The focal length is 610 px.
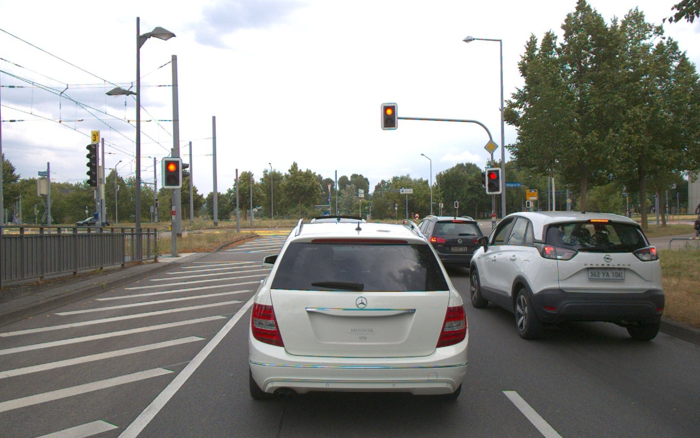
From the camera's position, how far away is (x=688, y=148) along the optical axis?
1502 inches

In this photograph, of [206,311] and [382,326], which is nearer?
[382,326]

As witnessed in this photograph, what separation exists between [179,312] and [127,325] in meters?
1.05

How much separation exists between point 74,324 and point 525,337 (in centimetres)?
605

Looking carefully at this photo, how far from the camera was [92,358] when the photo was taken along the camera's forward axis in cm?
652

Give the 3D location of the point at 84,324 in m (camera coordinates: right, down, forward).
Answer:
(-3.70, 1.40, 8.58)

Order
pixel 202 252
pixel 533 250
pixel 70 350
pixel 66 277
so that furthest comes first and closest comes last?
pixel 202 252
pixel 66 277
pixel 533 250
pixel 70 350

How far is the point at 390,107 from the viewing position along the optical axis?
24.1m

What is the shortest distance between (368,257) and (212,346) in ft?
11.3

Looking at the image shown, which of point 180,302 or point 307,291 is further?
point 180,302

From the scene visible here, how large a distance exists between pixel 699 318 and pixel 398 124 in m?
16.9

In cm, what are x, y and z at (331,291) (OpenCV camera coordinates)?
(-13, 48, 429)

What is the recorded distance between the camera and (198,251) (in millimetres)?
22857

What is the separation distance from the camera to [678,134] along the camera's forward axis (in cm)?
3739

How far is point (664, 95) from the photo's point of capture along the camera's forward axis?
3780 cm

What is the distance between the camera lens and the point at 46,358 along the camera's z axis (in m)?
6.54

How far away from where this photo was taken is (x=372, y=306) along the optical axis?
4214mm

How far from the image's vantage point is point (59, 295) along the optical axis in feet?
33.6

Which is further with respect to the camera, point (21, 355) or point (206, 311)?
point (206, 311)

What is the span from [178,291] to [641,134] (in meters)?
32.2

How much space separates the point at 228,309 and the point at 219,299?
1.19 meters

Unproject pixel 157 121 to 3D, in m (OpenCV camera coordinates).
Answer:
(-9.35, -4.51, 29.88)

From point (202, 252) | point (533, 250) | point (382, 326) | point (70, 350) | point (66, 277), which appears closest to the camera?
point (382, 326)
